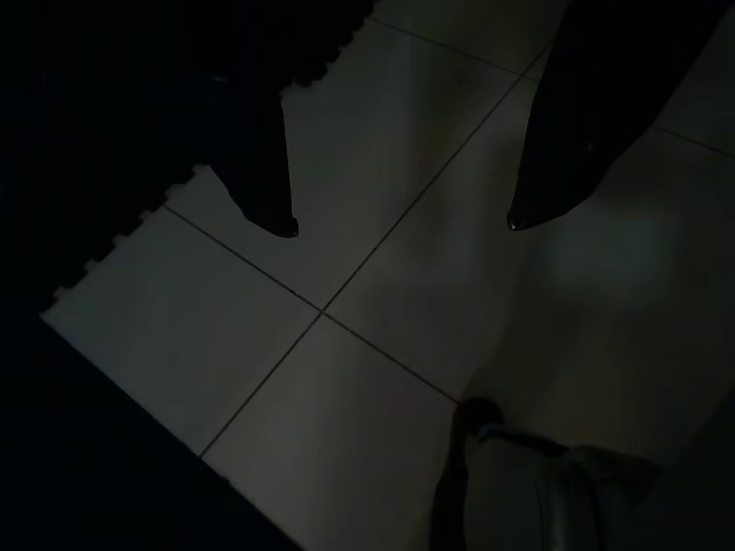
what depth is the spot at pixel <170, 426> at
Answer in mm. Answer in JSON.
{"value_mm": 571}
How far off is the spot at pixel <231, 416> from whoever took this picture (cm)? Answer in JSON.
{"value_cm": 57.8}
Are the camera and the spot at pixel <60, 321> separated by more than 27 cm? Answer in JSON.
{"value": true}
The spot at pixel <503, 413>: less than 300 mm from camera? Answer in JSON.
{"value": false}
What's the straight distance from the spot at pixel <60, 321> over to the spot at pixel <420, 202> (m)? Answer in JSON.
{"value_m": 0.553}
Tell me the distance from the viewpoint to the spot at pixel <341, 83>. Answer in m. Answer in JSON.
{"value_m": 0.839}
